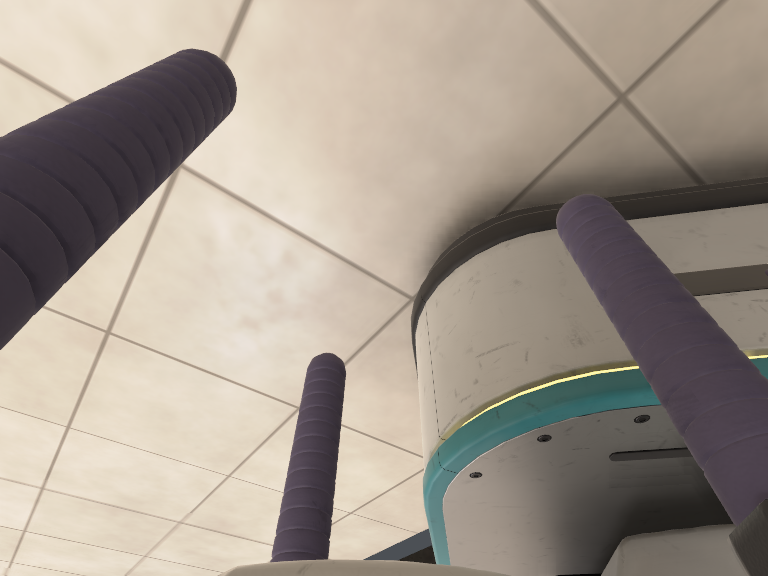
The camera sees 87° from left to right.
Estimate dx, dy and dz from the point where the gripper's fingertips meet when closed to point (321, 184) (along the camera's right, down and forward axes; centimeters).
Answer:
(-6.2, -9.0, 27.6)

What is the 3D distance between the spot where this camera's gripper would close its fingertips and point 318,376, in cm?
6.2

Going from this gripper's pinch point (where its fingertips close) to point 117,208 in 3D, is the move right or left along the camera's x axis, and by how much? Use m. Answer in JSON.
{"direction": "left", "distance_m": 0.035}

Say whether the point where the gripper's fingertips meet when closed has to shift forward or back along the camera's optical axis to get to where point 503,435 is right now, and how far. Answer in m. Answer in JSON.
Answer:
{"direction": "forward", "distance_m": 0.102}

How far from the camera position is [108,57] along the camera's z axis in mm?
344

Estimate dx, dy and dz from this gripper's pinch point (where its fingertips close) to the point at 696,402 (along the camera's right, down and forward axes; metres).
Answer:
(0.057, 0.037, -0.069)

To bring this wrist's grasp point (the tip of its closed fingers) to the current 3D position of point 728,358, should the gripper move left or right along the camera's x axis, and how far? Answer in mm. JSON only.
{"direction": "right", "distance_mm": 65}

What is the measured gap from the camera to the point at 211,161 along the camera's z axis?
1.317ft

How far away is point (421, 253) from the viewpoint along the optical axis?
0.470 meters

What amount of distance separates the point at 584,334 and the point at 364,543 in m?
1.044

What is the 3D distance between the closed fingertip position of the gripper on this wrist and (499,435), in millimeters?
164

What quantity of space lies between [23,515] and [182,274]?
0.955m

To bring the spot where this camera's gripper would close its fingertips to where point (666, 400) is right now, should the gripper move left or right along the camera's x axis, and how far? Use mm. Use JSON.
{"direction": "right", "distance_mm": 57}

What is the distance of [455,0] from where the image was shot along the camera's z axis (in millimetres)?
316

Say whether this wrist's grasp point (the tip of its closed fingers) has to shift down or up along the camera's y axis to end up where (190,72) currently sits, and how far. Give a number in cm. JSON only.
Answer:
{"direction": "up", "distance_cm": 2.9}

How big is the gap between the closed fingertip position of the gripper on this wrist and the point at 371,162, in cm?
28.2

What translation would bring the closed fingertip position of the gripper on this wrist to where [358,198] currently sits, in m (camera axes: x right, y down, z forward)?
(-0.024, -0.078, 0.286)

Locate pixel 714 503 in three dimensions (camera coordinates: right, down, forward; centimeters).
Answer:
(24.3, 15.8, 29.5)

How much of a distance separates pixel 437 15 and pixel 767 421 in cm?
35.4

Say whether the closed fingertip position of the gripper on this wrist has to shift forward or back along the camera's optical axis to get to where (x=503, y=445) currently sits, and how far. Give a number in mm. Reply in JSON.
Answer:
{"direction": "forward", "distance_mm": 108}
